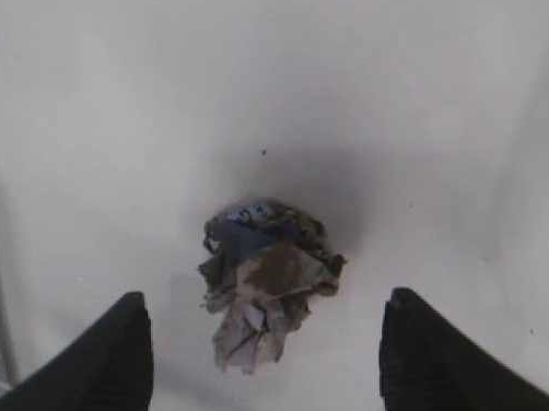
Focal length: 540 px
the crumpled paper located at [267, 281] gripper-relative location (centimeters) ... 0.1 right, 0.4 up, 0.4 forward
